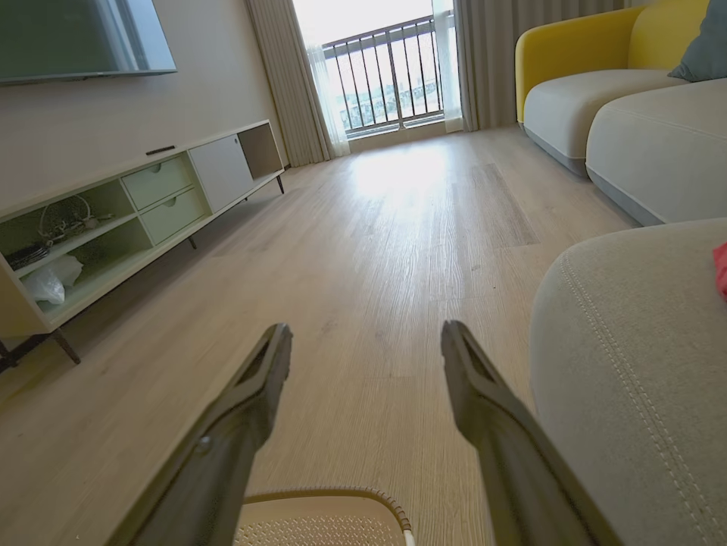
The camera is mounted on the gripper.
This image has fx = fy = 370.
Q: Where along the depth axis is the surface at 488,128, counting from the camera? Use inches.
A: ~125.1 in
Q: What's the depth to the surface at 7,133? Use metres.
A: ~1.349 m
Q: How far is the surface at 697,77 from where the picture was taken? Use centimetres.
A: ~127.4 cm
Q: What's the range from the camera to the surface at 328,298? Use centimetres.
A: ~120.9 cm
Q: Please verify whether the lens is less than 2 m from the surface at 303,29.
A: no
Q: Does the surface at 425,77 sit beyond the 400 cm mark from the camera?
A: no
